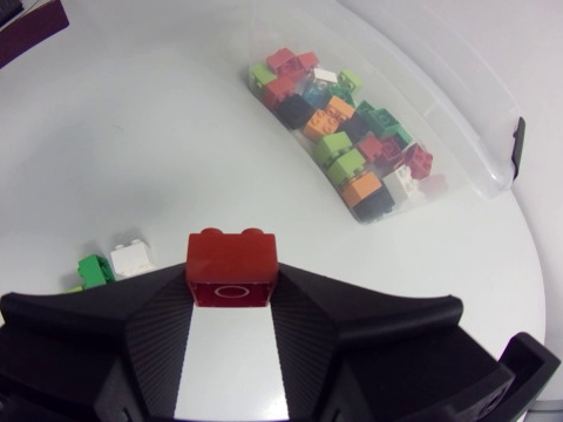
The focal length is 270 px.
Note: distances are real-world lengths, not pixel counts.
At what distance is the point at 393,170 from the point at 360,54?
9.4cm

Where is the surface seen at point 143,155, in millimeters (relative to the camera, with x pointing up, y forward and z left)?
(60, 255, 147)

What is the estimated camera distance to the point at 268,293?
0.323 ft

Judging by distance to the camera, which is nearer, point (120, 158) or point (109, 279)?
point (109, 279)

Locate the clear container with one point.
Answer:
(458, 129)

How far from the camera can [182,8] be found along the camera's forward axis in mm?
361

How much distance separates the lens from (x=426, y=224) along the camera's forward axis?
315 mm

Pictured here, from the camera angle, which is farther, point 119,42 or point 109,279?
point 119,42

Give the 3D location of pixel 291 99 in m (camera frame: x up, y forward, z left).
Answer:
(0.115, 0.260, -0.013)

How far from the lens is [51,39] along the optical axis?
27.9 cm

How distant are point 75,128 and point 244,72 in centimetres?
23.7

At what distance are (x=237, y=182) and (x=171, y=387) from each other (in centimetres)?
22.3

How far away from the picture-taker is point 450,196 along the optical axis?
1.142 ft

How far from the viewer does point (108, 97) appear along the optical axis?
0.875ft

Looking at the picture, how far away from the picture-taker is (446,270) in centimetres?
30.2

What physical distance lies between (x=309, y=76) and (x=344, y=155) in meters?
0.080

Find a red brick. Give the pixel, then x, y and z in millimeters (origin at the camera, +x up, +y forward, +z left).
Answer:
(232, 267), at (-19, 88, 16)

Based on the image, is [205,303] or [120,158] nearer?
[205,303]

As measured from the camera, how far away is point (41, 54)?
10.39 inches
